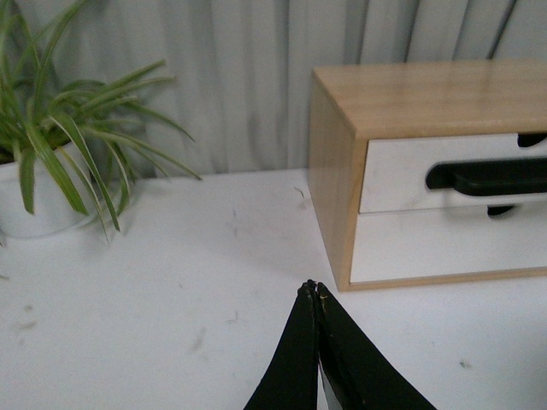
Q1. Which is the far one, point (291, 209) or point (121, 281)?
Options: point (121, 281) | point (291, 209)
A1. point (291, 209)

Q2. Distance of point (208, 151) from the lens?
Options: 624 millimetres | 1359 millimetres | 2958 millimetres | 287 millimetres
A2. 624 millimetres

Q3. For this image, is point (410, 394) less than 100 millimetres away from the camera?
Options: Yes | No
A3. Yes

